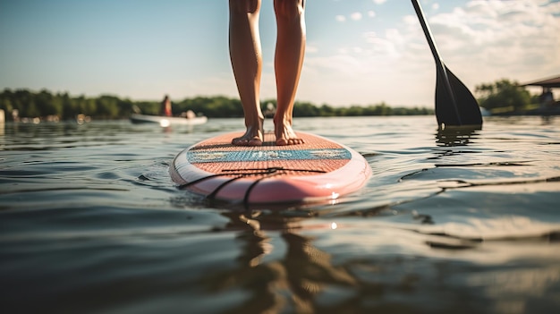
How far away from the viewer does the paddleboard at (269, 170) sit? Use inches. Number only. 93.1
